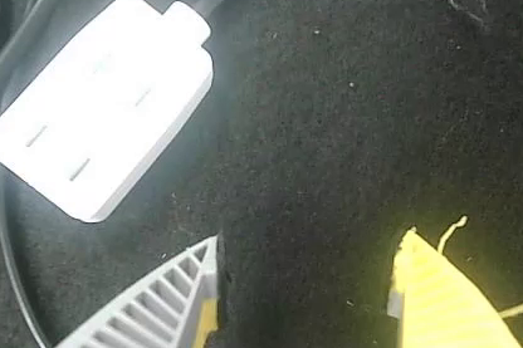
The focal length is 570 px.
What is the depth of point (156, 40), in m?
0.136
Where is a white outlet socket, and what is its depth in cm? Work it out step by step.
Position in the image: (102, 121)
Endpoints: (35, 187), (189, 8)
Size in pixels = sqrt((189 - 35)^2 + (187 - 8)^2) = 236 px
Actual size ≈ 5.7 cm
Depth = focal length * actual size / size in pixels = 570 * 5.7 / 236 = 13.8 cm
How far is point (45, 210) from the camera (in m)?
0.149
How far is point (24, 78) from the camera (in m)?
0.149
